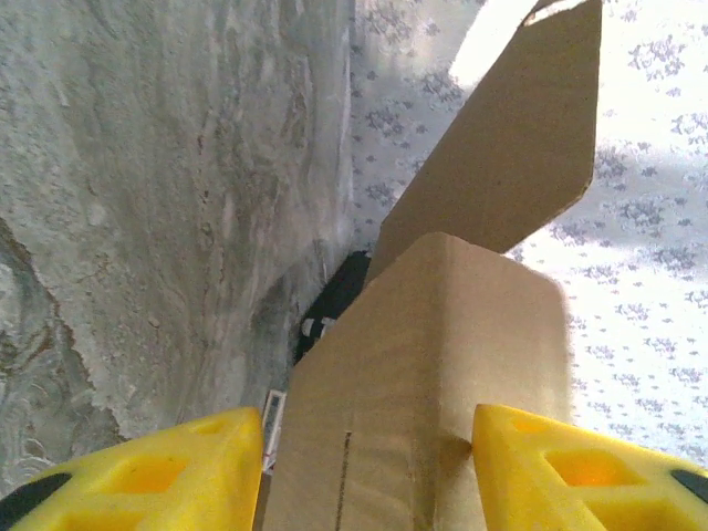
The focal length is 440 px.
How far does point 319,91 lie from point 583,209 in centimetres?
35.7

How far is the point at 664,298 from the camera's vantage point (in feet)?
1.952

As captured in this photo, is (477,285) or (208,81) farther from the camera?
(208,81)

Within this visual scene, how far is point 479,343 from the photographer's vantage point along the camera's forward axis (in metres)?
0.117

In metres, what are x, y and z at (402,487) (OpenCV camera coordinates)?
(0.010, 0.053, 0.104)

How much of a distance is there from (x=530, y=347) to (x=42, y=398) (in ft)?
0.703

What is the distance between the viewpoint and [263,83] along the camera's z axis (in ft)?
1.028

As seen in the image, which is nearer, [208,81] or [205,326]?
[208,81]

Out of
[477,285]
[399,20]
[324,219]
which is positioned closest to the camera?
[477,285]

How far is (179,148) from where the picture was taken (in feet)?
0.810

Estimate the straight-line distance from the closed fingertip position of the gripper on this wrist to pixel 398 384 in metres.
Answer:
0.035

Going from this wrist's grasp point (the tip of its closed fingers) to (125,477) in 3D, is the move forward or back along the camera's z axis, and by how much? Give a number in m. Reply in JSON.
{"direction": "back", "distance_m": 0.025}

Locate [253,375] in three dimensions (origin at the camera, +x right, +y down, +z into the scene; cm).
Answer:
(-10.5, 10.9, 43.2)

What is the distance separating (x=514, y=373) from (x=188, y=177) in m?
0.219

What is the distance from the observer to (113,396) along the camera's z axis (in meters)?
0.245

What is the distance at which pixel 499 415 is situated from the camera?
3.22 inches

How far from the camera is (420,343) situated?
4.74 inches

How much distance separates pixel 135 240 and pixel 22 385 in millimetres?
84

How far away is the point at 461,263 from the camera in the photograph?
12.7cm

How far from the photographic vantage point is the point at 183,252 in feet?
0.899

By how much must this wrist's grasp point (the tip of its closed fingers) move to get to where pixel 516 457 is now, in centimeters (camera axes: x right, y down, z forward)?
(2.3, -0.5, -2.5)

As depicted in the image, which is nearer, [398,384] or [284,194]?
[398,384]

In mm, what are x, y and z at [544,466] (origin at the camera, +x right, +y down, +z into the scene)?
(28, 30, 64)

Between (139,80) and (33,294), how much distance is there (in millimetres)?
110

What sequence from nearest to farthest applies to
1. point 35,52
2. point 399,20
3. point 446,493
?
1. point 446,493
2. point 35,52
3. point 399,20

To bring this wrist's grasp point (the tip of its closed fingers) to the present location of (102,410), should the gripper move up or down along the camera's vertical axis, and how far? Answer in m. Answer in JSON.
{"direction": "down", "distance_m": 0.046}

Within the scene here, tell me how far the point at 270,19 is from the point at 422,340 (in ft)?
0.903
